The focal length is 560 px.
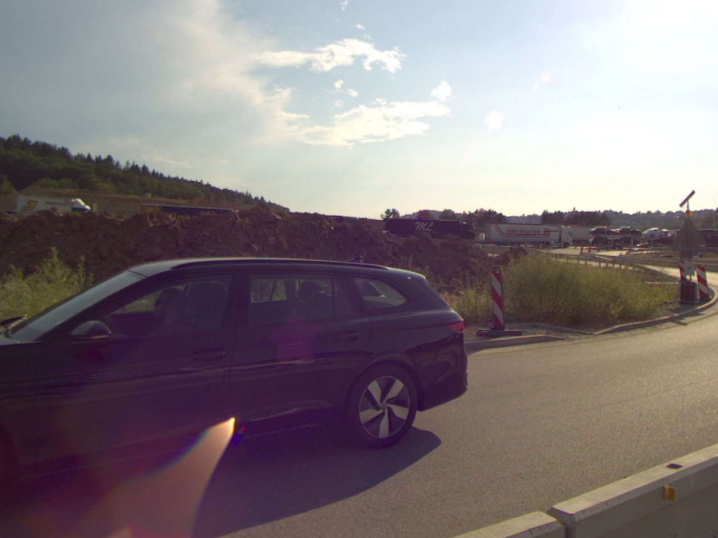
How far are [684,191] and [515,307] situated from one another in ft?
33.9

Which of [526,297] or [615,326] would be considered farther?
[526,297]

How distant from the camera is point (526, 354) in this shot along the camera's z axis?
8.39 meters

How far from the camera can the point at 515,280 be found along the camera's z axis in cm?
1327

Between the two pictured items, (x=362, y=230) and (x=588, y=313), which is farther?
(x=362, y=230)

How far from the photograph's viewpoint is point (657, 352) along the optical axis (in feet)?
28.4

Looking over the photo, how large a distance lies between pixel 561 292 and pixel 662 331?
98.4 inches

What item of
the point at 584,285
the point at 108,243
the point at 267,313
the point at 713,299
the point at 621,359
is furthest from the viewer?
the point at 713,299

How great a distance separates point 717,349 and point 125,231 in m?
15.6

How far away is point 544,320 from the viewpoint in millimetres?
12273

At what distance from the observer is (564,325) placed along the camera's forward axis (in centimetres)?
1180

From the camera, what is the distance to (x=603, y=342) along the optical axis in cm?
969

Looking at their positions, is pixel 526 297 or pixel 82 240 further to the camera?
pixel 82 240

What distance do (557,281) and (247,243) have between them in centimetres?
994

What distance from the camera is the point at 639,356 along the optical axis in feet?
27.4

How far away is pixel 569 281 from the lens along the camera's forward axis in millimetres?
13173

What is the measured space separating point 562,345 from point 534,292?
12.0 feet

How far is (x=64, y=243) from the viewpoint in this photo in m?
16.5

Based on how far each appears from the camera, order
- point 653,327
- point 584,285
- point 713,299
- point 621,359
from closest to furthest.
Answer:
point 621,359
point 653,327
point 584,285
point 713,299

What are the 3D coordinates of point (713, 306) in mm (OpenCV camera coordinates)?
(10403, 1064, 15858)

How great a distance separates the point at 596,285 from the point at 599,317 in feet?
4.14

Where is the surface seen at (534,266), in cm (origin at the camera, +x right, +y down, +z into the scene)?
(420, -6, 1307)

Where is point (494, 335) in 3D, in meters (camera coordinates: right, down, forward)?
(2.52, 1.19, 10.28)
